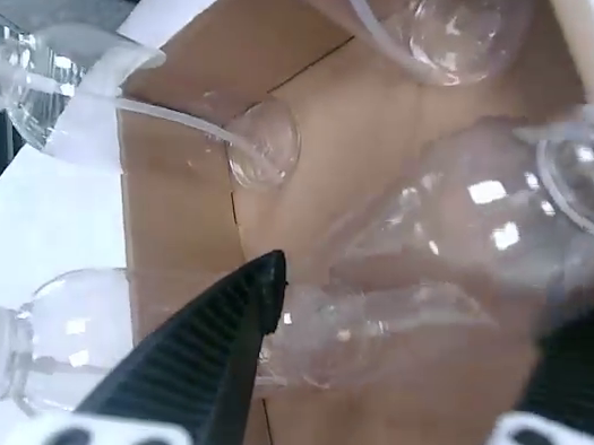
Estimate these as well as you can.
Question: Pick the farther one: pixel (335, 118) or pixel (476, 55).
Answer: That would be pixel (335, 118).

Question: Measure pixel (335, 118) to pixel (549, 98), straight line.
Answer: My estimate is 81 mm.

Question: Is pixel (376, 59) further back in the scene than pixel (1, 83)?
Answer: yes

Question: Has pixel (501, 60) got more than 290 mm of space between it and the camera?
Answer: no

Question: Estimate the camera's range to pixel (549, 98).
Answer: 149 mm from the camera.

